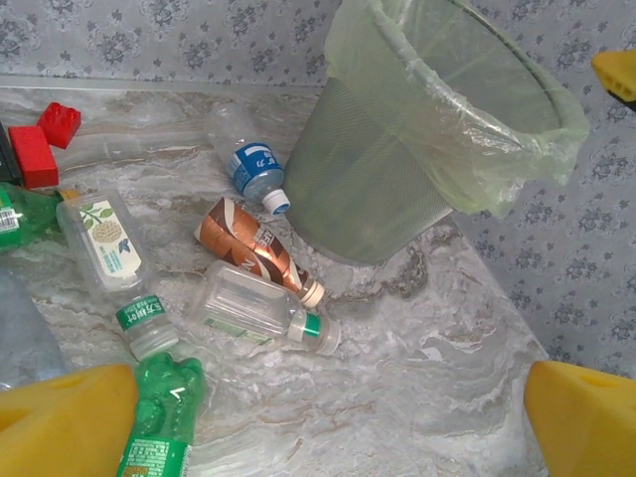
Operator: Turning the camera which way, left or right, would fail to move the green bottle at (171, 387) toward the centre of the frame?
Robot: Right.
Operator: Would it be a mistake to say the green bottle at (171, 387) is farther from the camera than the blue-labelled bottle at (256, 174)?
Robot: Yes.
